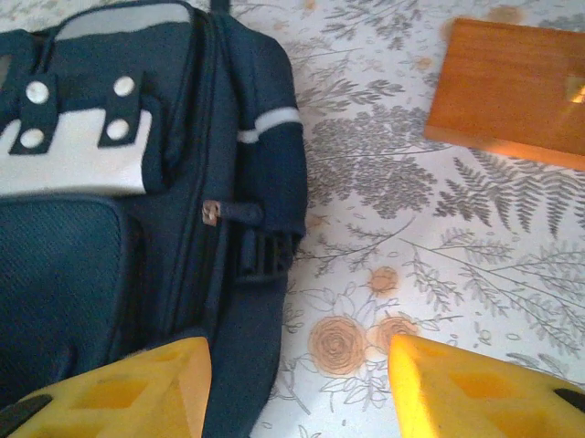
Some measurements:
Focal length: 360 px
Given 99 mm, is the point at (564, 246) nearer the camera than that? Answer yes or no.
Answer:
No.
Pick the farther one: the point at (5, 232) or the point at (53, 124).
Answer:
point at (53, 124)
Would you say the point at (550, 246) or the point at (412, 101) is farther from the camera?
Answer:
point at (412, 101)
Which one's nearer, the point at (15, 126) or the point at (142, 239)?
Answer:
point at (142, 239)
